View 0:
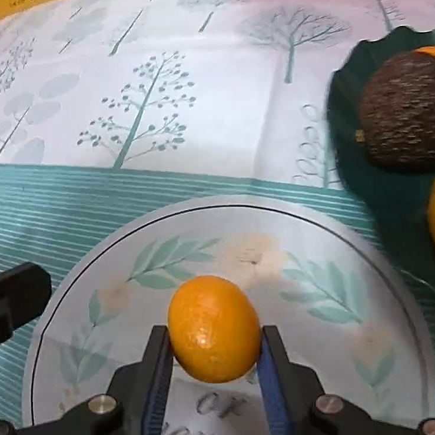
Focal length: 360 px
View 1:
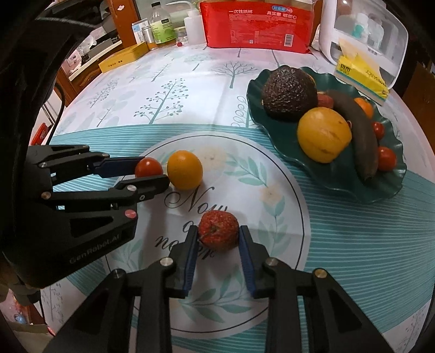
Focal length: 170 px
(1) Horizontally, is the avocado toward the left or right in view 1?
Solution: right
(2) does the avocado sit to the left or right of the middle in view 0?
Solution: right
